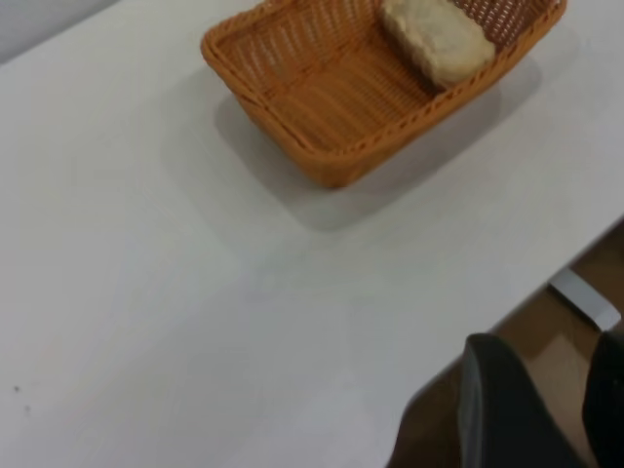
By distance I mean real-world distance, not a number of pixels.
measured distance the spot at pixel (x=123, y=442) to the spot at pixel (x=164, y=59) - 16.2 inches
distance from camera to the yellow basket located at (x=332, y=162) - 17.8 inches
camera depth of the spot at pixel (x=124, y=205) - 22.2 inches
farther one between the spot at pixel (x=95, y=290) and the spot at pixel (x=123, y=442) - the spot at pixel (x=95, y=290)
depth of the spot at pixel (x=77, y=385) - 18.7 inches
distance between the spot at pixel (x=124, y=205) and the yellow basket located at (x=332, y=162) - 8.8 inches
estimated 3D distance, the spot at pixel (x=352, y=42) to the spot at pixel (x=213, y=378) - 14.5 inches
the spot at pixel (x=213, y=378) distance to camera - 18.4 inches
